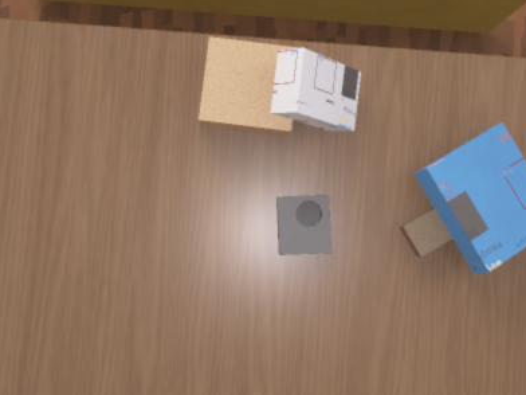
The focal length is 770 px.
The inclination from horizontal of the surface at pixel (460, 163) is 16 deg.
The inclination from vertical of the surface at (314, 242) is 90 deg.
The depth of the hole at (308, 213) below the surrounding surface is 12 millimeters.
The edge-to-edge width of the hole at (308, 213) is 31 millimeters.
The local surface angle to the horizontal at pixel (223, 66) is 0 deg.
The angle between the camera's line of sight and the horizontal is 86 deg.
